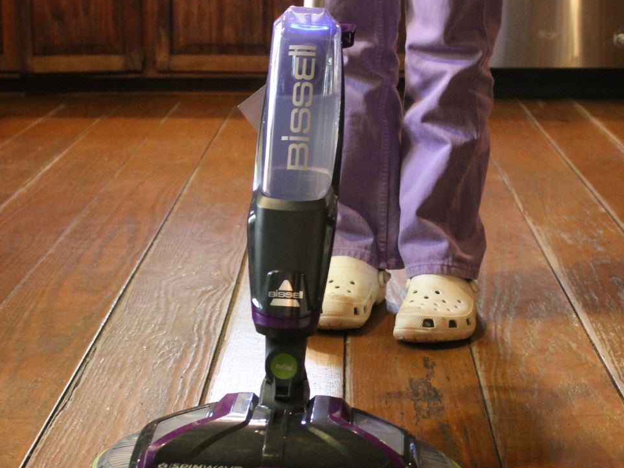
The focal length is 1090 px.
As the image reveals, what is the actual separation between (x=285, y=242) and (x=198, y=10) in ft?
7.56

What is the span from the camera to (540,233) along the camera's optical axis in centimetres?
170

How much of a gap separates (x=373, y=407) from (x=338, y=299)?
214mm

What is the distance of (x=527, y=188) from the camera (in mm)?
1970

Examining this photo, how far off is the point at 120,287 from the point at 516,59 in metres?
1.78

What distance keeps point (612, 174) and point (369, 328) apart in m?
0.96

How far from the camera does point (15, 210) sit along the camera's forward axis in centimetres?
182

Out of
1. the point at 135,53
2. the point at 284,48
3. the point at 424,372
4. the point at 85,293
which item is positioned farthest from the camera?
the point at 135,53

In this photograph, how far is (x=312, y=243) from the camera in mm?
776

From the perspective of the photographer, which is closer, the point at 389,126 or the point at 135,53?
the point at 389,126

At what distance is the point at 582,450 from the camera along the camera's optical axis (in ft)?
3.17

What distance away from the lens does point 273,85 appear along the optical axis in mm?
785

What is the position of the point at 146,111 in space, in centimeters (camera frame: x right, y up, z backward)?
(-42, 31, -279)

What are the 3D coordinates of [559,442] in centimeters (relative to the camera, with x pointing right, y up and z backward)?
(23, -19, -98)

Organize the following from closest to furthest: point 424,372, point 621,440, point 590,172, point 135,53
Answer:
point 621,440 < point 424,372 < point 590,172 < point 135,53

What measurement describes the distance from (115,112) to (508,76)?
1.08 meters

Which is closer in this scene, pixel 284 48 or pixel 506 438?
pixel 284 48

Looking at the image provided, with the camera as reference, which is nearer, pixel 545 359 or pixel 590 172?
pixel 545 359

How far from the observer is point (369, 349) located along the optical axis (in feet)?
4.04

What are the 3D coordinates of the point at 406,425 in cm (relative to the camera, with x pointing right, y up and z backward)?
(9, -18, -102)

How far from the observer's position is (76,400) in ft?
3.54

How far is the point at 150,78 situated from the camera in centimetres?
311

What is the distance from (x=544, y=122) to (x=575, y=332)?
1410mm
